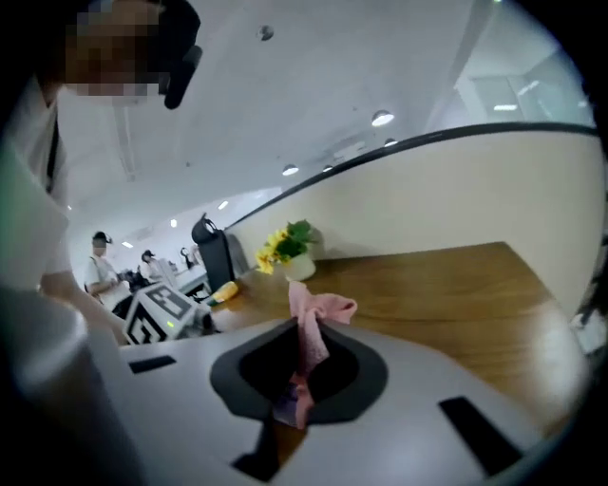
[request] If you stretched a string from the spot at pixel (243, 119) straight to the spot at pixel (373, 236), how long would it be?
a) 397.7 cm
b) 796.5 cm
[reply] a) 397.7 cm
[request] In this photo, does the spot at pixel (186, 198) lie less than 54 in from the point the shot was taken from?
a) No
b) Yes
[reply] a) No
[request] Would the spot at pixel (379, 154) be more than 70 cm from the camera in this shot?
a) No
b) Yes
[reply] a) No
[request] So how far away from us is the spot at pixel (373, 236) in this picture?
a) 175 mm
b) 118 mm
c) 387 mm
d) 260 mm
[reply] c) 387 mm
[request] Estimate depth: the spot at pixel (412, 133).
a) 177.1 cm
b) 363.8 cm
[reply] b) 363.8 cm
